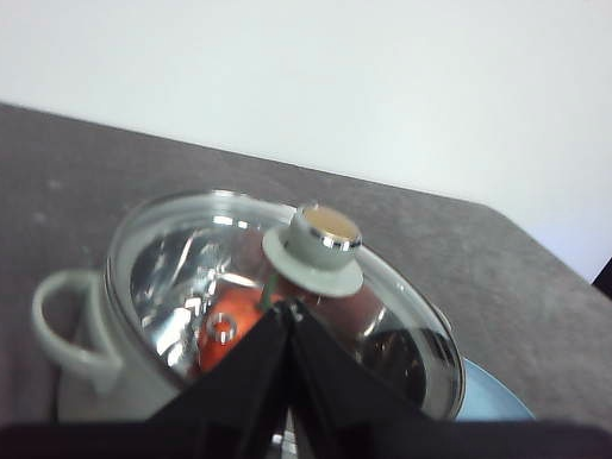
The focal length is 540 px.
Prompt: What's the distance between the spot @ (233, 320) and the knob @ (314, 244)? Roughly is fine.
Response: 4 inches

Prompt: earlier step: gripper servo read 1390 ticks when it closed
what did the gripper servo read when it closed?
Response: It read 1390 ticks when it closed.

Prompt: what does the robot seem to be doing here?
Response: handling the pot's lid

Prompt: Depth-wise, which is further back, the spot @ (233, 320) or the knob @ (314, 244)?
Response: That's the spot @ (233, 320).

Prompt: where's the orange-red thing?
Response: in the pot, under the glass lid

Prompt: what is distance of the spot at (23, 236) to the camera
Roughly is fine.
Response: The spot at (23, 236) sits about 20 inches away.

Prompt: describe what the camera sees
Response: A light-colored pot with a tilted glass lid sits on a dark grey surface, with an orange-red item visible through the glass, something blue behind the pot and dark gripper fingers in front.

